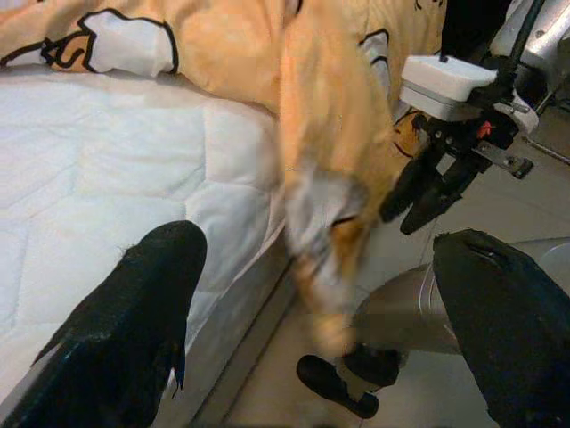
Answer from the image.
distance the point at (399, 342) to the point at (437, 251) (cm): 39.8
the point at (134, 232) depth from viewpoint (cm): 30.9
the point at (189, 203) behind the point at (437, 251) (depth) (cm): 24.1
